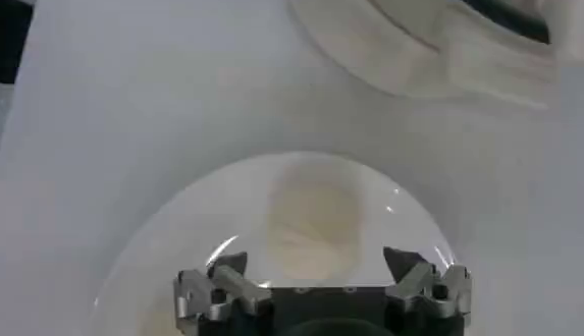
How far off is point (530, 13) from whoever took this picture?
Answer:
approx. 161 mm
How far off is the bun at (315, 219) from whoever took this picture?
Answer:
approx. 277 mm
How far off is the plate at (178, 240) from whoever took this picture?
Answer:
approx. 246 mm
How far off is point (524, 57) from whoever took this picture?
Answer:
approx. 178 mm
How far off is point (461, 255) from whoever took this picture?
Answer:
approx. 317 mm
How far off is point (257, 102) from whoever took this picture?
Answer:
approx. 286 mm
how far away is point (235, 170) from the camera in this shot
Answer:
approx. 251 mm
